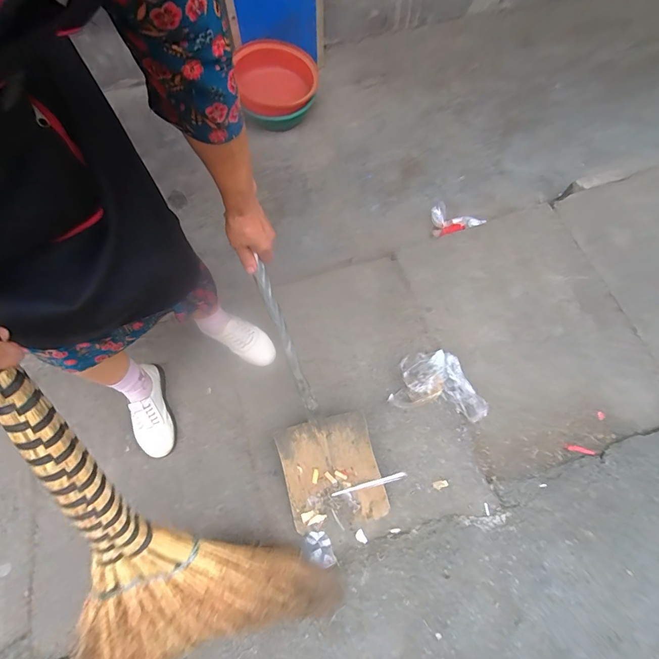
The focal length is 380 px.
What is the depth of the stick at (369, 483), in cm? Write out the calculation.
Edge pixels: (330, 496), (406, 474)
Actual size: about 17.6 cm
Apparent size = sqrt((406 - 330)^2 + (496 - 474)^2) = 79 px
Depth = focal length * actual size / apparent size = 380 * 17.6 / 79 = 84.7 cm
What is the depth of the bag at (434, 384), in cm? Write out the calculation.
Edge pixels: (390, 394), (487, 415)
Actual size: about 24.1 cm
Apparent size = sqrt((487 - 390)^2 + (415 - 394)^2) = 99 px
Depth = focal length * actual size / apparent size = 380 * 24.1 / 99 = 92.5 cm
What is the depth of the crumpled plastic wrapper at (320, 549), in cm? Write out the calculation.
Edge pixels: (313, 530), (325, 568)
Actual size: about 8.6 cm
Apparent size = sqrt((325 - 313)^2 + (568 - 530)^2) = 40 px
Depth = focal length * actual size / apparent size = 380 * 8.6 / 40 = 81.7 cm
